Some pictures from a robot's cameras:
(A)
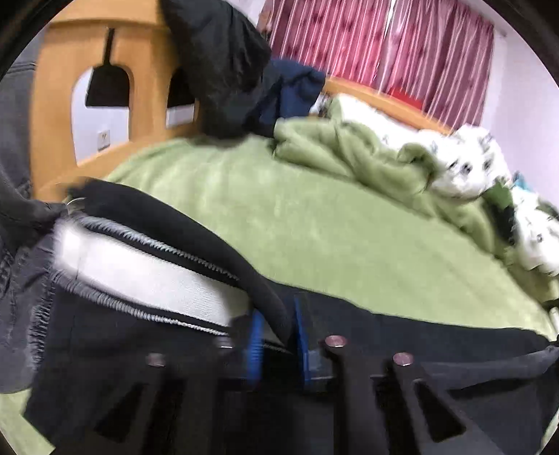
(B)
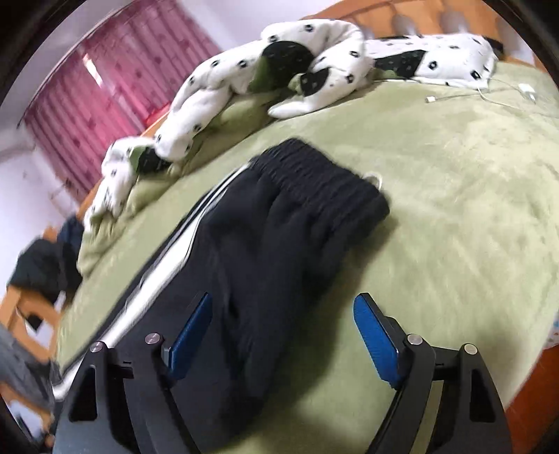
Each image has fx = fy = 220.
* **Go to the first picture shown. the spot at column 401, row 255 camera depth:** 33.0 centimetres
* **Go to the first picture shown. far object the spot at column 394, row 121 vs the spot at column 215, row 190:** the spot at column 394, row 121
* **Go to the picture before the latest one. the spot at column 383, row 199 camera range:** 48.7 centimetres
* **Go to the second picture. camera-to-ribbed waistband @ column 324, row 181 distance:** 15.3 centimetres
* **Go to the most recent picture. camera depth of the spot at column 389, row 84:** 40.3 centimetres
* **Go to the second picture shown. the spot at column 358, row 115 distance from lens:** 32.6 centimetres
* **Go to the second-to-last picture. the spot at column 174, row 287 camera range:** 11.6 centimetres
